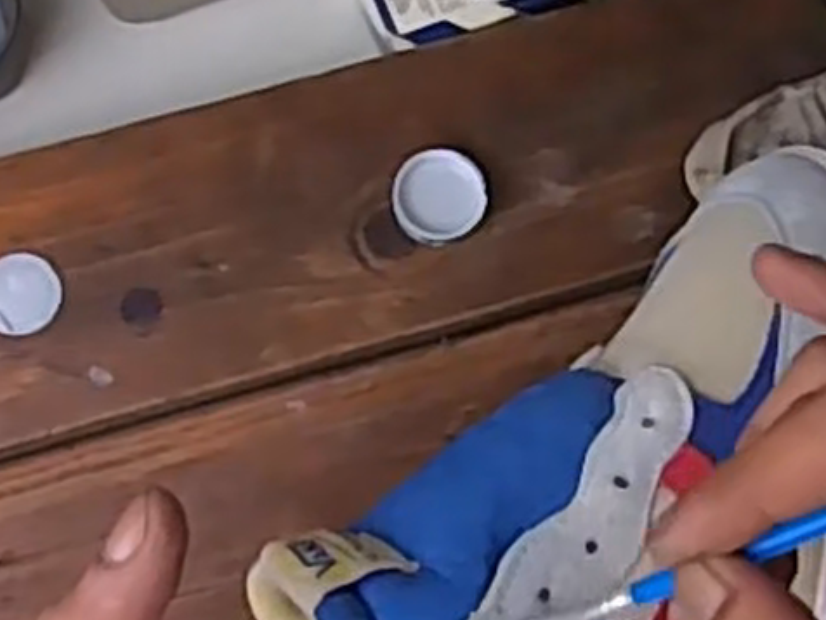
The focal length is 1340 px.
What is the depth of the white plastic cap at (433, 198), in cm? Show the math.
Opposite edges: (439, 147), (439, 248)
True span ≈ 3.4 cm
Span in the image = 248 - 147 = 101 px
Depth = focal length · true span / span in the image = 1340 · 3.4 / 101 = 45.1 cm
